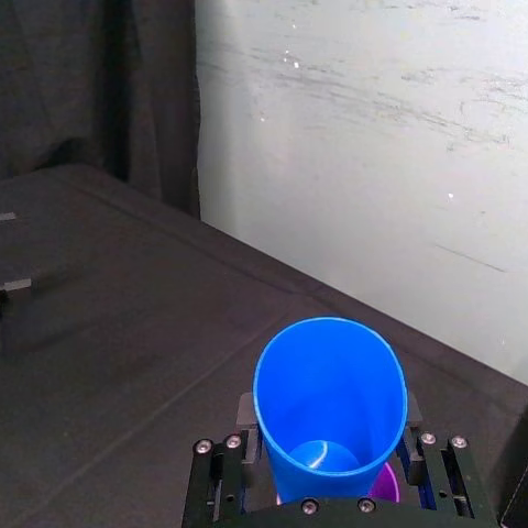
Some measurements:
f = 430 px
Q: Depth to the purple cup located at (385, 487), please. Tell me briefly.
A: Roughly 241 millimetres from the viewpoint.
